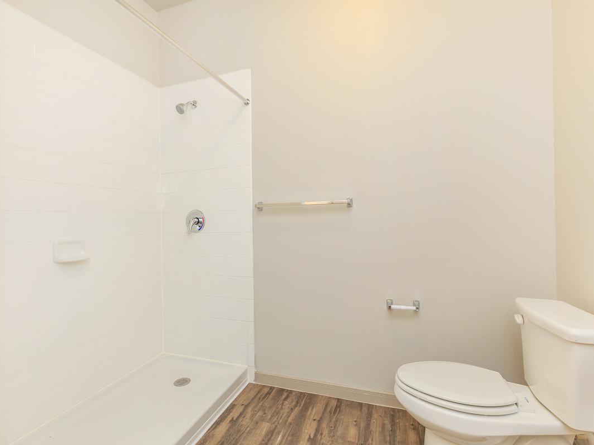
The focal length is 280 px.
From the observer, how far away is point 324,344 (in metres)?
1.74

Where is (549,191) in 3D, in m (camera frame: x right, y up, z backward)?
(1.23, 0.15, -1.36)

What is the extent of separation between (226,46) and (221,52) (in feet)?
0.17

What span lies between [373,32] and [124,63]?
62.2 inches

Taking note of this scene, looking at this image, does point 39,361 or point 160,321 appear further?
point 160,321

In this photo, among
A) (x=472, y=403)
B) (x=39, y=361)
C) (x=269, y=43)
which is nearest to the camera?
(x=472, y=403)

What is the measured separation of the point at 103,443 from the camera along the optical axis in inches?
52.8

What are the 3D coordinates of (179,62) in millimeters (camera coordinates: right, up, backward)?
(-850, 1166, -2082)

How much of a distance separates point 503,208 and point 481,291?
1.44ft

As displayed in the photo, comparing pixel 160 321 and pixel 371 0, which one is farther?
pixel 160 321

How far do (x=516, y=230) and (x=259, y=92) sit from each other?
168 cm

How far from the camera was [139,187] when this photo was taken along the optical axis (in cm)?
197

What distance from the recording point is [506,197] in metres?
1.41

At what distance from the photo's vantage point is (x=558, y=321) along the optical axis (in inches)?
39.3

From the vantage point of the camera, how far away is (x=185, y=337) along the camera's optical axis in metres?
2.09

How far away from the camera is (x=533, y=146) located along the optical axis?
1374mm

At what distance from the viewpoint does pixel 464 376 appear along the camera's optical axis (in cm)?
122

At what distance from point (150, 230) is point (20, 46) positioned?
1142 millimetres

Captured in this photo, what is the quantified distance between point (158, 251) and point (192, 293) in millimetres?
408

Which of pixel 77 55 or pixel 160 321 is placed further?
pixel 160 321

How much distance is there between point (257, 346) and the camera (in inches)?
74.5

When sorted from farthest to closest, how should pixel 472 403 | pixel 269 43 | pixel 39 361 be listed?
pixel 269 43, pixel 39 361, pixel 472 403

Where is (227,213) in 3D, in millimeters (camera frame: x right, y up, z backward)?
(-468, 62, -1947)
